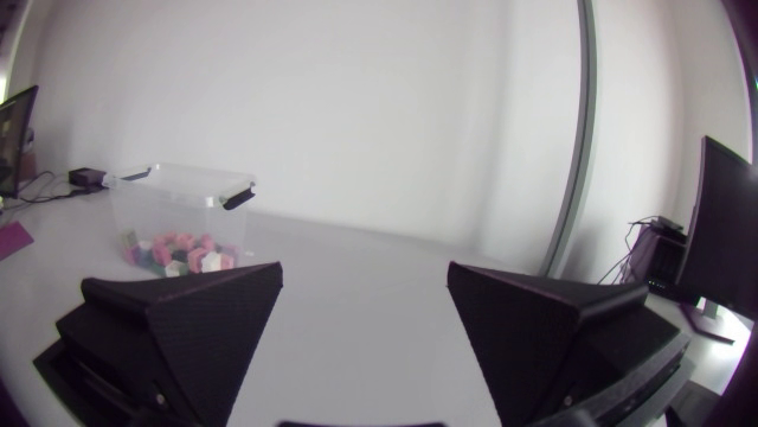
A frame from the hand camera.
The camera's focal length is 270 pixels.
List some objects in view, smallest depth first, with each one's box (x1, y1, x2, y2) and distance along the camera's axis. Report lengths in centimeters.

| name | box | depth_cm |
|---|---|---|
| clear plastic container | [104, 164, 255, 276] | 36.6 |
| pink block | [174, 232, 195, 251] | 38.3 |
| pink block | [187, 248, 208, 273] | 38.6 |
| pink block | [152, 243, 172, 266] | 38.9 |
| white block | [201, 251, 221, 273] | 39.7 |
| white block | [165, 260, 184, 278] | 39.8 |

